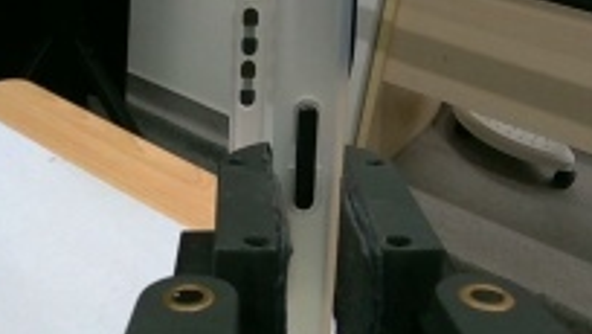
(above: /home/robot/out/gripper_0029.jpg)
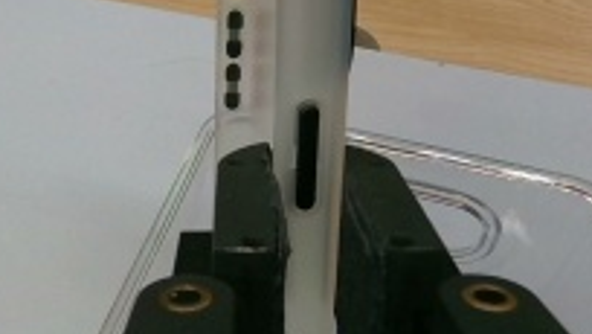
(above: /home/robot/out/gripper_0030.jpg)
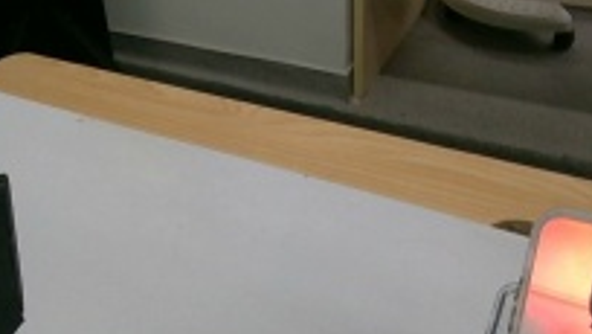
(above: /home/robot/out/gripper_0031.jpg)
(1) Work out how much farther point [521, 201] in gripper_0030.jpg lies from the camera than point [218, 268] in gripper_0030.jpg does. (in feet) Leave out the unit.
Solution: 0.5
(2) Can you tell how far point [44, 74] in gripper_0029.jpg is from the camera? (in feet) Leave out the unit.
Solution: 5.1
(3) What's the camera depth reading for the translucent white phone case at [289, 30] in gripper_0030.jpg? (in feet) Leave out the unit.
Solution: 0.3
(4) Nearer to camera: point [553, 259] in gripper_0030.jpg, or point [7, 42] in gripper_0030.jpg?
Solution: point [553, 259] in gripper_0030.jpg
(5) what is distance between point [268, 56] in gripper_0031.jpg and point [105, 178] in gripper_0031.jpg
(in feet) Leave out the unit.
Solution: 4.2
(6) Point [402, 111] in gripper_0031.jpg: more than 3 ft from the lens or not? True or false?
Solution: True
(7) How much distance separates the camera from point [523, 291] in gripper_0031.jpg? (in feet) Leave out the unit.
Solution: 0.9
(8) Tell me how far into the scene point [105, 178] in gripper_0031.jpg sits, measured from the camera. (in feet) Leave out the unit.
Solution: 1.5
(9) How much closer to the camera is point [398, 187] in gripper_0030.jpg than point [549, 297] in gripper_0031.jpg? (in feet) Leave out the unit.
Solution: 0.5
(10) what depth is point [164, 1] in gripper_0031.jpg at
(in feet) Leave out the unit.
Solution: 5.6
